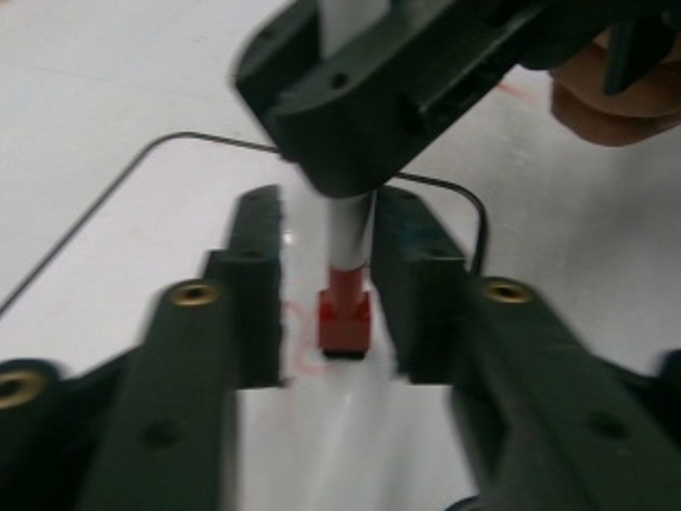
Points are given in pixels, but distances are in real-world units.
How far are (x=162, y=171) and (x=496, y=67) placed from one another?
0.171 metres

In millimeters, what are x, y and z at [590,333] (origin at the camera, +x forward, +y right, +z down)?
(165, 85, 27)

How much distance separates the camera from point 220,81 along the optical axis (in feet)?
0.875

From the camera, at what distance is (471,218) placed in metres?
0.193

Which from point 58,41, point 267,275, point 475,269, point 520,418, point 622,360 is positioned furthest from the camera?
point 58,41

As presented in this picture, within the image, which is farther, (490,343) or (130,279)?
(130,279)

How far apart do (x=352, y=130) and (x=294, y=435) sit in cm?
9.6

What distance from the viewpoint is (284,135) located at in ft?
0.243

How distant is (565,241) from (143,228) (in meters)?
0.172

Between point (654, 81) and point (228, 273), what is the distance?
0.122 meters

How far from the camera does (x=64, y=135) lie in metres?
0.230

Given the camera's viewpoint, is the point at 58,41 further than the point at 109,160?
Yes

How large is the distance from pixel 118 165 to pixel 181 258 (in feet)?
0.252

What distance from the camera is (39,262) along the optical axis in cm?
17.2

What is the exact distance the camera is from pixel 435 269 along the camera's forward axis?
0.079 m

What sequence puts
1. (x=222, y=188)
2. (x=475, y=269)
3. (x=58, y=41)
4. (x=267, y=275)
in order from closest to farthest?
(x=267, y=275), (x=475, y=269), (x=222, y=188), (x=58, y=41)

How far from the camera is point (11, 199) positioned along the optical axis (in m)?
0.198

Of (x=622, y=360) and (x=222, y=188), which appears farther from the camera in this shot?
(x=222, y=188)

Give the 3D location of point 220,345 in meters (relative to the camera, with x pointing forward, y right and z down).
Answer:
(0.064, -0.017, 0.013)

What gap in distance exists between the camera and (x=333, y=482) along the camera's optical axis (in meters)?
0.126

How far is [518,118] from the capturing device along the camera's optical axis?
24.9 centimetres

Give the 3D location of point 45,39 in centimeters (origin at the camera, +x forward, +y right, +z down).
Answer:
(30.1, -20.5, -15.1)

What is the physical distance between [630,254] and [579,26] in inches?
5.34
